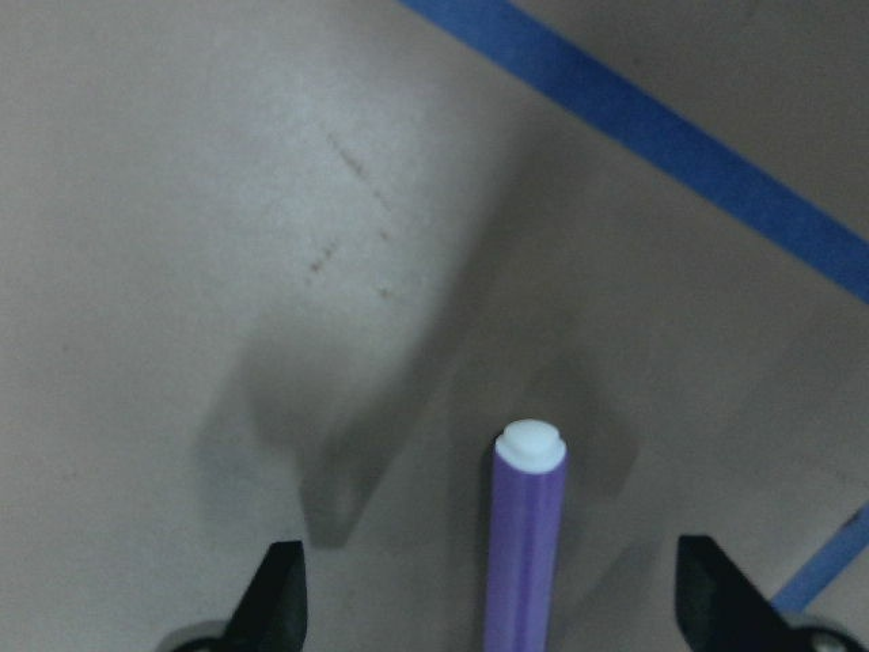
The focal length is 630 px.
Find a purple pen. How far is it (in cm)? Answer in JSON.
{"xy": [530, 469], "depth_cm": 13.5}
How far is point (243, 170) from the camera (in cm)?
12.1
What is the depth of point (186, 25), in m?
0.11
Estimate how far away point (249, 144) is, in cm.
12.0
